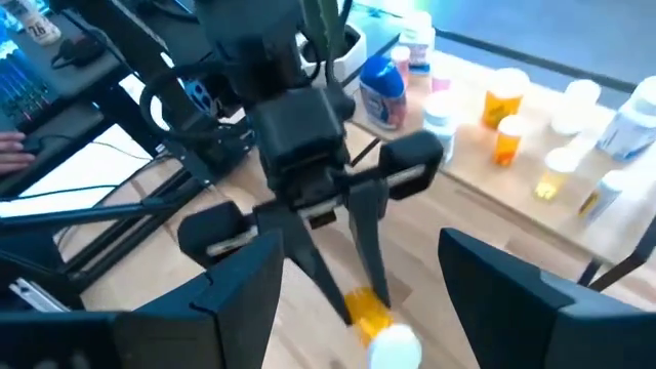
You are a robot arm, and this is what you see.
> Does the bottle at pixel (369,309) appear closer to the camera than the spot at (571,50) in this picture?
Yes.
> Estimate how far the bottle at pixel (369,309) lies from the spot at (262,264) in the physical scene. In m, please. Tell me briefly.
0.120 m
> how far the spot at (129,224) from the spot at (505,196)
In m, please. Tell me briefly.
0.673 m
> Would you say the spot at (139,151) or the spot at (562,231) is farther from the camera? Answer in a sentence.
The spot at (139,151) lies farther out.
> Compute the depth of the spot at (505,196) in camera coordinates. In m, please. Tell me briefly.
0.382 m from the camera.
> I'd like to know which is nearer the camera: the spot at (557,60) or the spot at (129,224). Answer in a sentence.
The spot at (129,224) sits closer.
